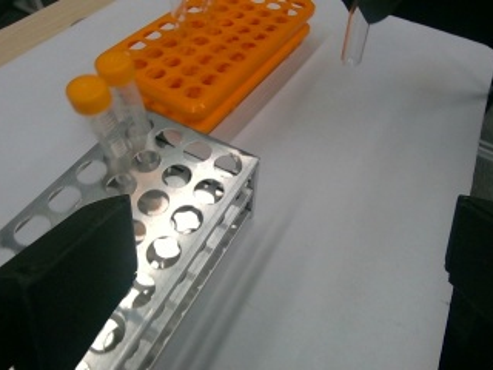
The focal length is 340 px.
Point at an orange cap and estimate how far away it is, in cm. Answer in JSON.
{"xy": [87, 90], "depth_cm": 17.4}
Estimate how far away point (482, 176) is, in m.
1.189
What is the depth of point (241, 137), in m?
0.335
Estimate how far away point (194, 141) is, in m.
0.230
